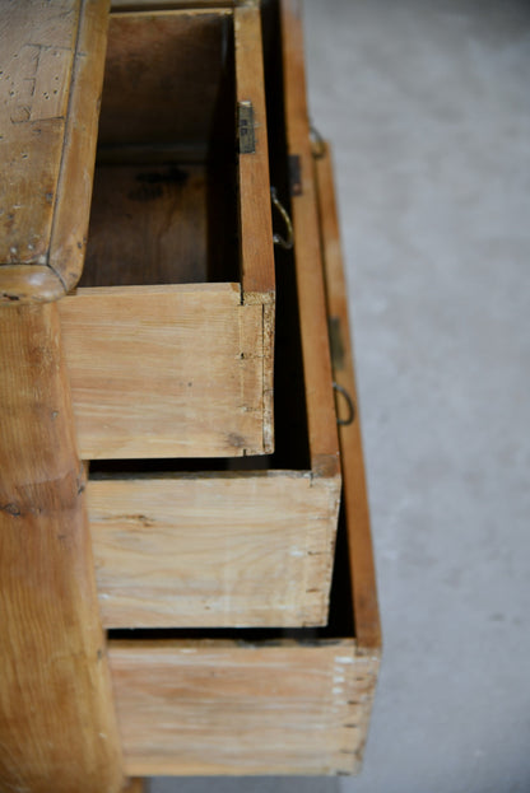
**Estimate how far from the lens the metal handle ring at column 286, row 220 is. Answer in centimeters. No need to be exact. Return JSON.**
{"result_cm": 117}

